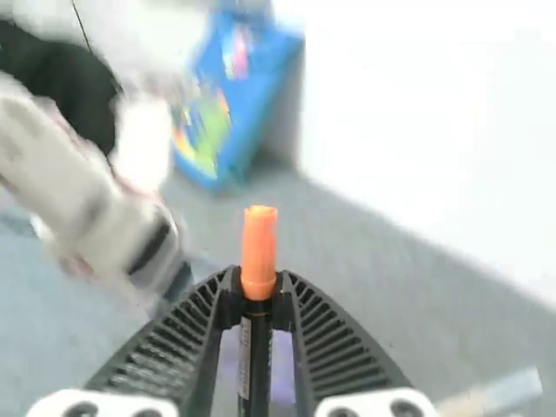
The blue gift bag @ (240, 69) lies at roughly 25.7 in from the camera.
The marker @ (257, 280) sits 4.8 in from the camera.
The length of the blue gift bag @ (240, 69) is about 11.3 in.
